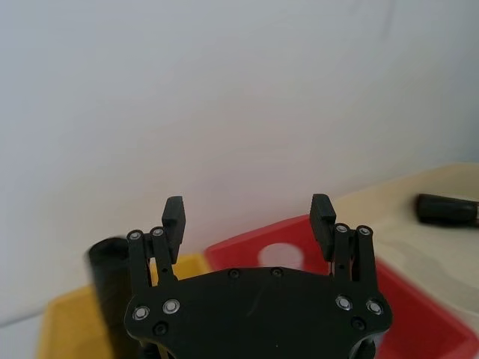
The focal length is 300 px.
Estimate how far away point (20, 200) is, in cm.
32.5
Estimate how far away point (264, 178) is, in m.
0.47
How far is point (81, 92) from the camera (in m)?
0.32
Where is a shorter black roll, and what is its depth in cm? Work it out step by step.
Location: (447, 209)
Opposite edges: (444, 227), (448, 197)
Size in the image = √((448 − 444)² + (227 − 197)²) = 30 px
Physical size ≈ 5.8 cm
Distance from the camera = focal length × physical size ÷ size in the image = 300 × 5.8 ÷ 30 = 58.0 cm
